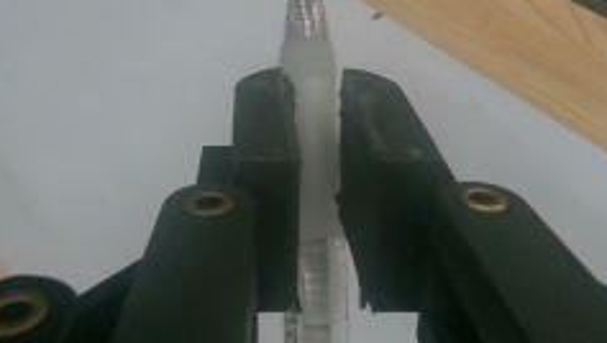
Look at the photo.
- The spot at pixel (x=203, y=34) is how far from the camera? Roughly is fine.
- 31 centimetres
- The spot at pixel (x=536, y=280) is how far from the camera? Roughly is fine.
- 6 centimetres
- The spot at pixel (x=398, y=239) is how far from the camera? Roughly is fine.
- 8 centimetres
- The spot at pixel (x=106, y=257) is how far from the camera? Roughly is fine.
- 25 centimetres
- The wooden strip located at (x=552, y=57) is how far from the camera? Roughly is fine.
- 32 centimetres
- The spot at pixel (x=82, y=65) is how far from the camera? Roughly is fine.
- 31 centimetres
